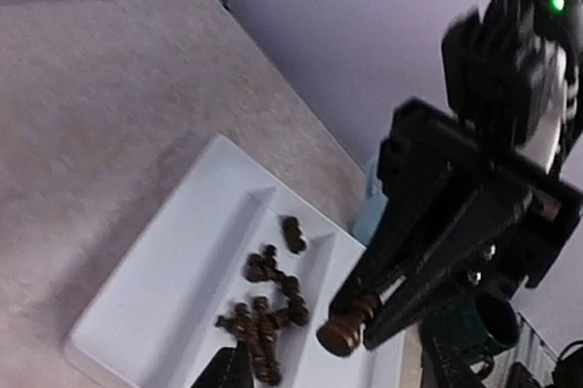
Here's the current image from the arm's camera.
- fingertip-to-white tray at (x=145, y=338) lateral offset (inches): left by 5
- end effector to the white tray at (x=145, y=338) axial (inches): 6
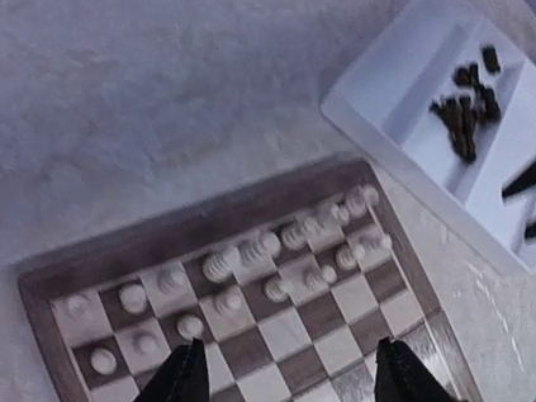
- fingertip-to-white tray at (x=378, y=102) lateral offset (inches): right by 4
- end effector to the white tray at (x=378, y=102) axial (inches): 14
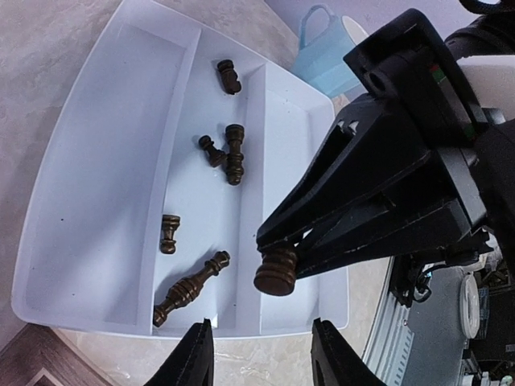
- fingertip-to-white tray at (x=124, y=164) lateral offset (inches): left by 4
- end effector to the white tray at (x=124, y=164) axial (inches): 5
